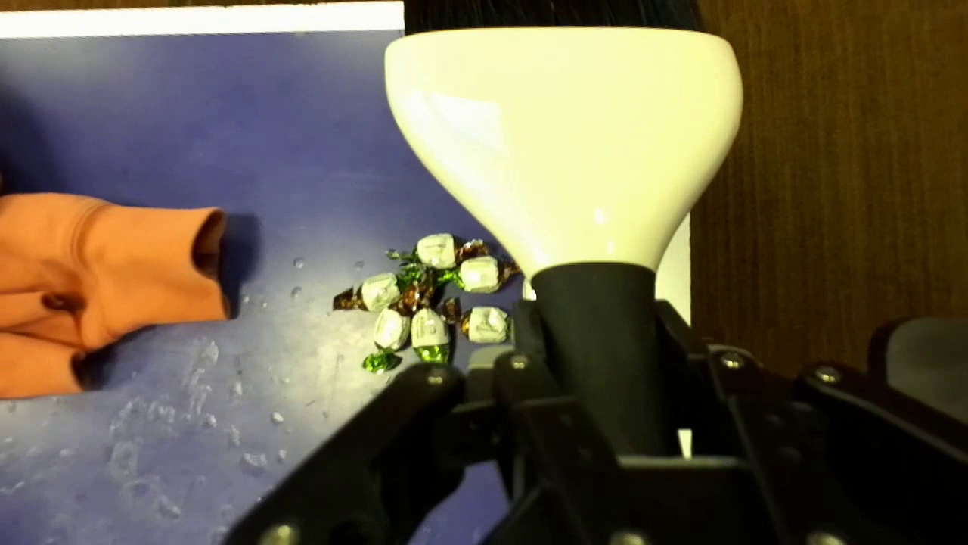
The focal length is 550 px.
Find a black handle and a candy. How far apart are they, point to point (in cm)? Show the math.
Black handle: pixel (596, 296), depth ≈ 14.8 cm
Candy: pixel (428, 328), depth ≈ 32.5 cm
Offset in the image plane ≈ 6.9 cm
Depth offset = 32.5 − 14.8 = 17.7 cm
Straight-line distance = √(offset in the image plane² + depth offset²) = √(6.9² + 17.7²) = 19.0 cm
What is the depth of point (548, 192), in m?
0.15
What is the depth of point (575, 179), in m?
0.15
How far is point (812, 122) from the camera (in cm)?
105.6
